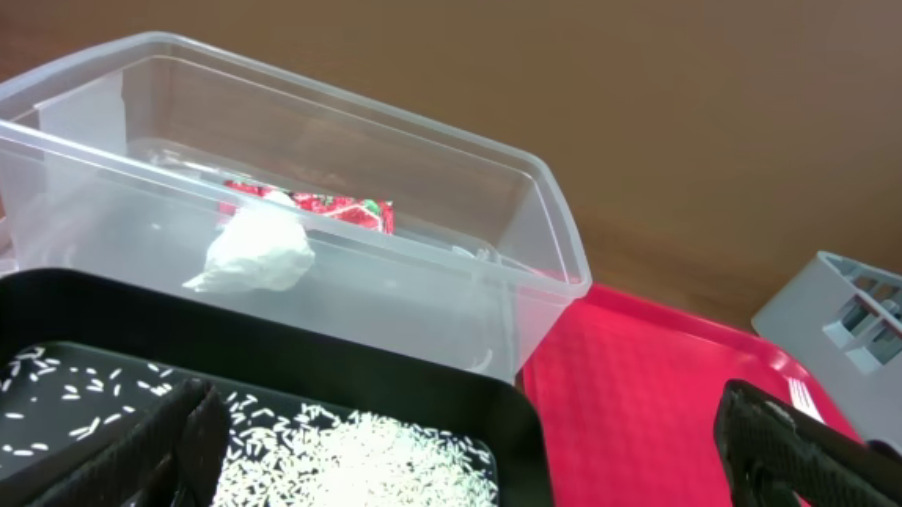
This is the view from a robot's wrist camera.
[INFO] TCP to the red tray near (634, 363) along tool axis (cm): 25.0
[INFO] the white tissue from gripper fingertips (cm): 19.4
[INFO] hand lateral shift for the red tray (cm): right: 13.0
